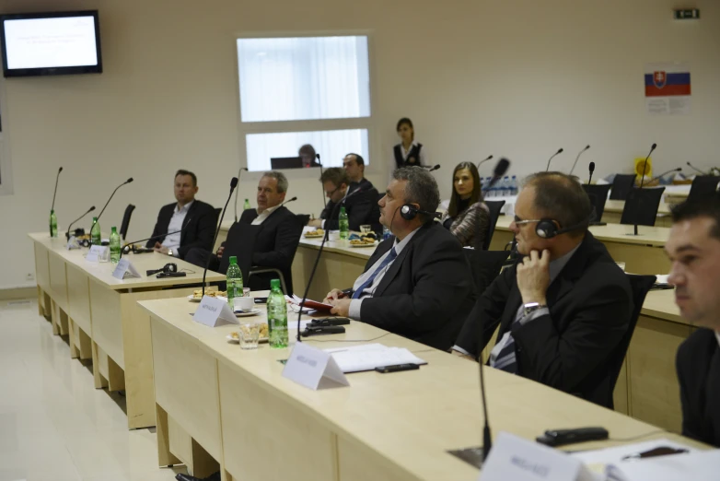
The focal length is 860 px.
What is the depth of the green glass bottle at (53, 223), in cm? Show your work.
Edges: (52, 210), (53, 237)
True span ≈ 25.0 cm
Apparent span = √((53 - 52)² + (237 - 210)²) = 27 px
Distance = focal length · true span / apparent span = 860 · 25.0 / 27 = 796.3 cm
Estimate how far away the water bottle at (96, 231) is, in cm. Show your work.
Edges: (95, 216), (95, 245)
True span ≈ 20.5 cm
Apparent span = 245 - 216 = 29 px
Distance = focal length · true span / apparent span = 860 · 20.5 / 29 = 607.9 cm
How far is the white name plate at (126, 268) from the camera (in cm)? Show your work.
Edges: (112, 274), (140, 275)
True span ≈ 14.5 cm
Apparent span = √((140 - 112)² + (275 - 274)²) = 28 px
Distance = focal length · true span / apparent span = 860 · 14.5 / 28 = 445.4 cm
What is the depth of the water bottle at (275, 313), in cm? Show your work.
Edges: (275, 278), (279, 348)
True span ≈ 21.0 cm
Apparent span = √((279 - 275)² + (348 - 278)²) = 70 px
Distance = focal length · true span / apparent span = 860 · 21.0 / 70 = 258.0 cm
